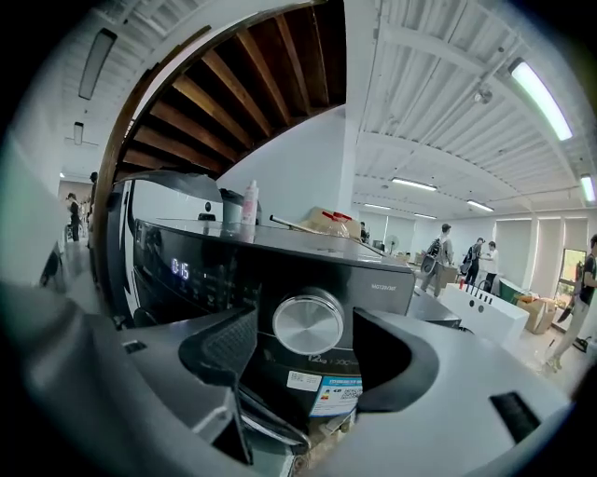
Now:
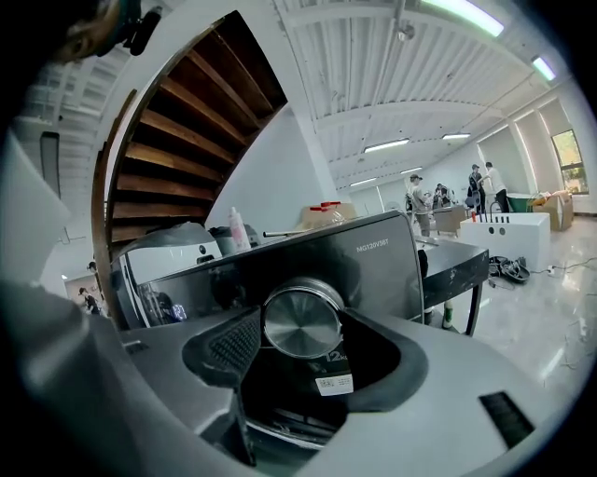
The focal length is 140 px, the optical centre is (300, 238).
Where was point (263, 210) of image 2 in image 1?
[277, 192]
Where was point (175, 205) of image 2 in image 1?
[197, 151]
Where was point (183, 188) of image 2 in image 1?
[211, 139]
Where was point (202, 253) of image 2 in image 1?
[206, 210]
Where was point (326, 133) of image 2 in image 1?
[366, 148]
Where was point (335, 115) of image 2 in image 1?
[381, 136]
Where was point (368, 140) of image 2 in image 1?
[400, 172]
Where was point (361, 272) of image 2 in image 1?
[366, 302]
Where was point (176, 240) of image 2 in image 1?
[187, 188]
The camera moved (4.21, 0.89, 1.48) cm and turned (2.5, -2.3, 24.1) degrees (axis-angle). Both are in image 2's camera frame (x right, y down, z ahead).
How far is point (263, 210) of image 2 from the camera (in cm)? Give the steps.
Match in image 1: (277, 192)
Lens distortion: small
With the camera's turn undone = (277, 192) rotated by (-2.5, 2.3, -24.1) degrees = (268, 211)
Disparity in x = 268 - 263 = 5 px, too small to triangulate
Estimated depth ≈ 165.8 cm
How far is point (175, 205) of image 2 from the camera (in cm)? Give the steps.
Match in image 1: (197, 151)
Lens distortion: too large to triangulate
Estimated depth ≈ 132.1 cm
